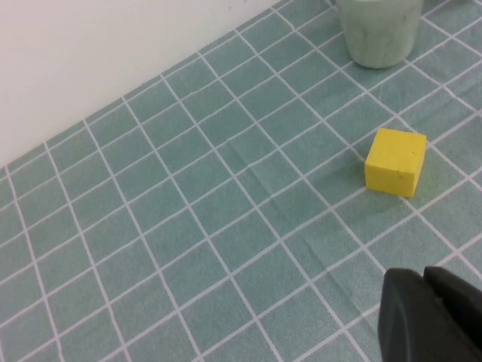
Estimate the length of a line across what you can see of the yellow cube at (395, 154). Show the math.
Physical size: about 5.0 cm
Edge pixels: (387, 192), (401, 131)
Apparent size = sqrt((401 - 387)^2 + (192 - 131)^2) = 63 px
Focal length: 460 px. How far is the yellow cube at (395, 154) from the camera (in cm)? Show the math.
Distance = focal length * physical size / apparent size = 460 * 5.0 / 63 = 36.5 cm
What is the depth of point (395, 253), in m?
0.342
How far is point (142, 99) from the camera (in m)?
0.515
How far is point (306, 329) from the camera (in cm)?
32.9
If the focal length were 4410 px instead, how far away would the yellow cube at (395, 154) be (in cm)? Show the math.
Distance = focal length * physical size / apparent size = 4410 * 5.0 / 63 = 350.0 cm
